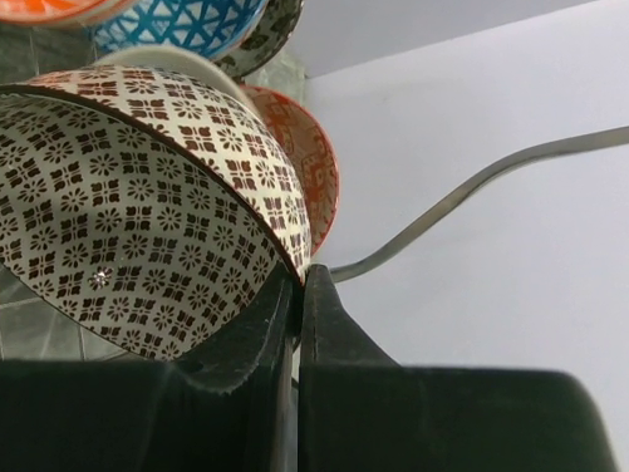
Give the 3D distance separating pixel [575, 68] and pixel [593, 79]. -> 2.4 centimetres.
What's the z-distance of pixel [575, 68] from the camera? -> 57.0 centimetres.
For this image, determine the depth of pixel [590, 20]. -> 56.8 centimetres.
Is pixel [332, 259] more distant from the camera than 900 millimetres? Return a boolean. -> False
